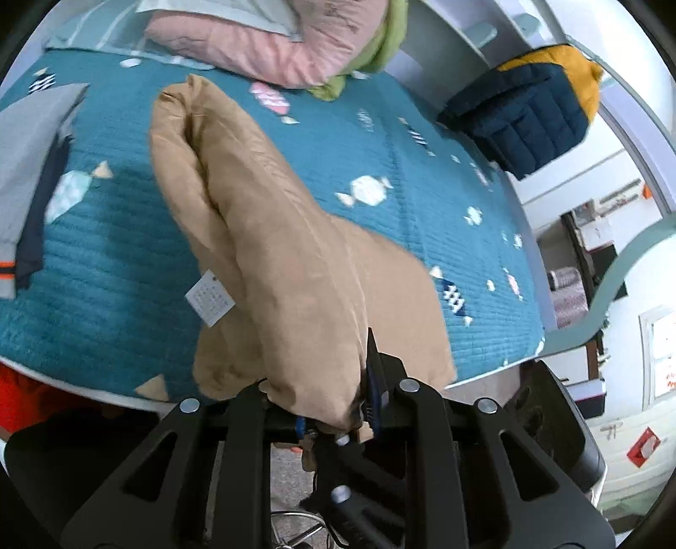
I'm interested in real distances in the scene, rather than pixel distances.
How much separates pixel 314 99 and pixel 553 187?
2097mm

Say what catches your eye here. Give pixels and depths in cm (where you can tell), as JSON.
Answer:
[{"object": "teal quilted bed", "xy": [423, 178], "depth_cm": 62.8}, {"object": "teal bedspread", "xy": [127, 270], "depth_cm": 20.2}, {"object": "large tan padded garment", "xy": [271, 237]}, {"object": "papery white label", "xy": [210, 298]}]

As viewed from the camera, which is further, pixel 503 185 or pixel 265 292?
pixel 503 185

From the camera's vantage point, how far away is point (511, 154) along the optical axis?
0.89m

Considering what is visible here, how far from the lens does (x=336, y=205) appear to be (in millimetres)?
406

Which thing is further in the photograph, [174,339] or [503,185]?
[503,185]

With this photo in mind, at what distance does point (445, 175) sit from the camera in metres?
0.74

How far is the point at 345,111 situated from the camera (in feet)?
1.78

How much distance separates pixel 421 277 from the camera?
1.217 feet

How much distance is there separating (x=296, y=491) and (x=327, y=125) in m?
0.94

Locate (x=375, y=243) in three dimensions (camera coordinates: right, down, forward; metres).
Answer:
(0.052, -0.042, 0.345)

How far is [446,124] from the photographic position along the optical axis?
883mm

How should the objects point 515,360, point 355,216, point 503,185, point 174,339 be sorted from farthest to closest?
point 503,185, point 515,360, point 355,216, point 174,339

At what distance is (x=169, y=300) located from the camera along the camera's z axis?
0.22m

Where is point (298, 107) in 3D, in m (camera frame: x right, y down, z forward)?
(-0.078, -0.339, 0.447)

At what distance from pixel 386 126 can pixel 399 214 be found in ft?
1.06

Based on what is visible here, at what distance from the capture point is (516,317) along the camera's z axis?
0.71 m

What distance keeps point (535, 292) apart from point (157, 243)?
1349mm
